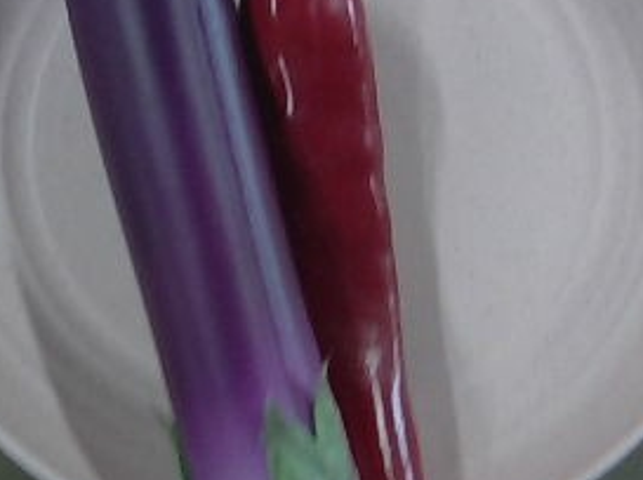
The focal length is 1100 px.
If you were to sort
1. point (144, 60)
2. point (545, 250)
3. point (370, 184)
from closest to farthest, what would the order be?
point (144, 60)
point (370, 184)
point (545, 250)

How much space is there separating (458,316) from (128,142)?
0.107m

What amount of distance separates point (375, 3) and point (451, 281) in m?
0.081

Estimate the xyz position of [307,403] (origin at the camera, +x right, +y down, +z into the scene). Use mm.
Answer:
(-3, 39, 262)

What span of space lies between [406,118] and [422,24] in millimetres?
27

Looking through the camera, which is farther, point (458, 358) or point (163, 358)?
point (458, 358)

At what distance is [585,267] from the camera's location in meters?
0.314

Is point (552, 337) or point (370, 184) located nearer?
point (370, 184)

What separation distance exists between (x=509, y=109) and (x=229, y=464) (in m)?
0.131

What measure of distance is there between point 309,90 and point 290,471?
97 mm

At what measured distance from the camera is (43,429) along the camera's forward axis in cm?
28.9

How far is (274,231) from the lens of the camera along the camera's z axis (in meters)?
0.267

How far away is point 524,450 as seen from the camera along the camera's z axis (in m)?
0.305

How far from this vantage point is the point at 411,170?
314 millimetres

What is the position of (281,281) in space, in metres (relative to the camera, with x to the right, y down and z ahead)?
(-0.010, 0.010, 0.265)

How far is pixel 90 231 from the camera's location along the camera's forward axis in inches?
11.92

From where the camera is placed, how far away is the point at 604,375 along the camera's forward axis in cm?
30.8

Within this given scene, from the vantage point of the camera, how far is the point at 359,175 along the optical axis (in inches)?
11.34

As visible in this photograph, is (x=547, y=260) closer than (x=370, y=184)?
No

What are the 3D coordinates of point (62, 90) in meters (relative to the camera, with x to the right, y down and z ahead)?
(-0.073, -0.042, 0.304)

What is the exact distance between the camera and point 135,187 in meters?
0.260

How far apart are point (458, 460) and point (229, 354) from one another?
0.082m

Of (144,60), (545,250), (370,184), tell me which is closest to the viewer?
(144,60)
